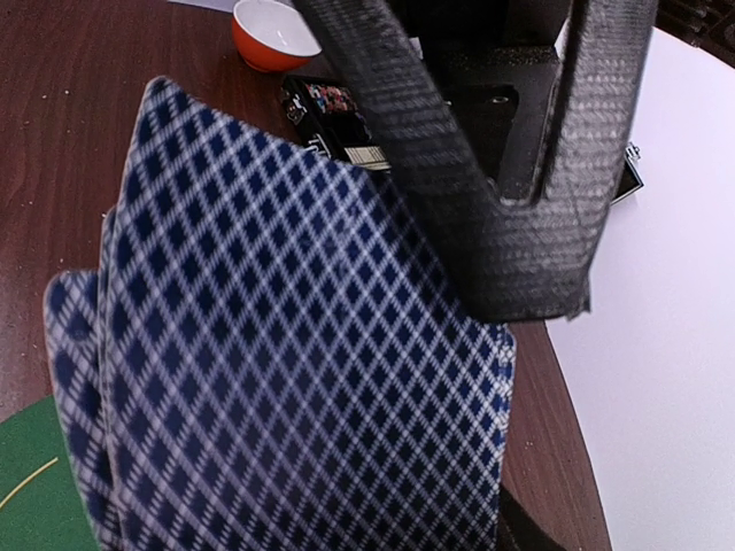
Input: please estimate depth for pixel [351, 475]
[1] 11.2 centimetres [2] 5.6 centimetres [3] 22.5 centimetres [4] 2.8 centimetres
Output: 2
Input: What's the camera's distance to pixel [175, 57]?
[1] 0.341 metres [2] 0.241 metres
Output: 1
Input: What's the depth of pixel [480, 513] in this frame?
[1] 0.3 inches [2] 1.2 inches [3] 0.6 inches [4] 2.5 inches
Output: 4
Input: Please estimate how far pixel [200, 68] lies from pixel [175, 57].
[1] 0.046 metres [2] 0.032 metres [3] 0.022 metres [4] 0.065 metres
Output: 2
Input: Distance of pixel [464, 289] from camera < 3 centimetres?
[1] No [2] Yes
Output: 1
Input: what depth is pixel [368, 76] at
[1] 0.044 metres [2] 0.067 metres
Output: 1
